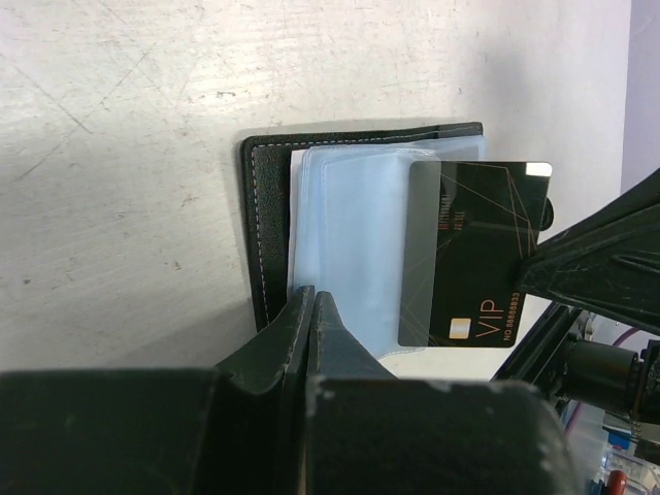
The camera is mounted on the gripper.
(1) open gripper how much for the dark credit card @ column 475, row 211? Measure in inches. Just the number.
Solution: 2.0
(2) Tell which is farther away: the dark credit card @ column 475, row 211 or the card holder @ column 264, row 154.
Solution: dark credit card
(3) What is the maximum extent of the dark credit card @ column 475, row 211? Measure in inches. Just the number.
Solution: 3.2
